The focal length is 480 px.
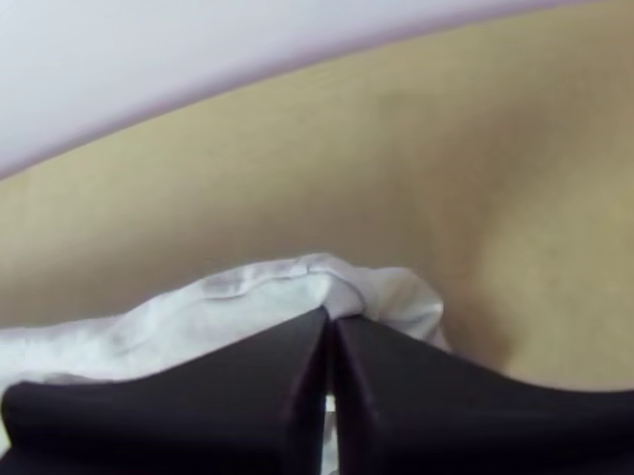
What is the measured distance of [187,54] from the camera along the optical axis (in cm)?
27.8

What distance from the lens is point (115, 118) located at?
32.6cm

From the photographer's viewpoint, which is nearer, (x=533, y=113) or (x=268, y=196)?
(x=533, y=113)

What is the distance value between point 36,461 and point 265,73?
29.7cm

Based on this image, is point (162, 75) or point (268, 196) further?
point (162, 75)

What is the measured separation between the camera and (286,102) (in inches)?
10.31

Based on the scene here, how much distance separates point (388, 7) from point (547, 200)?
149mm

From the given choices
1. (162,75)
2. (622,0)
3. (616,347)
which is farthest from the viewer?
(162,75)

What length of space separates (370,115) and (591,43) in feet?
0.430

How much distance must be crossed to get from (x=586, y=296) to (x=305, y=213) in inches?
5.54

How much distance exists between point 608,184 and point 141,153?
0.270 m

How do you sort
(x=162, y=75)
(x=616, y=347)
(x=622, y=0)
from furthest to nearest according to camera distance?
(x=162, y=75) > (x=622, y=0) > (x=616, y=347)

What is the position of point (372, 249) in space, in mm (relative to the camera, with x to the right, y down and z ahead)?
(26, 6, 222)

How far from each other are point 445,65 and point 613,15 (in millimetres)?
108

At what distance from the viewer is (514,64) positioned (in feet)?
0.732

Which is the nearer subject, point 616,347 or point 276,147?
point 616,347

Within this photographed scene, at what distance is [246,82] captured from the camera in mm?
310

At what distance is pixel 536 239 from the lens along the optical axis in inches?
7.81

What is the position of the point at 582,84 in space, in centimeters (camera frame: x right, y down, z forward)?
(13.6, -7.6, 20.7)

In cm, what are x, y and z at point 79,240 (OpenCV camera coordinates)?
(-15.7, 0.5, 28.8)

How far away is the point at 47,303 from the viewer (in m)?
0.284

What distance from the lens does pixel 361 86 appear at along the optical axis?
249 mm

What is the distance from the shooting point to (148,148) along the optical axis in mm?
288
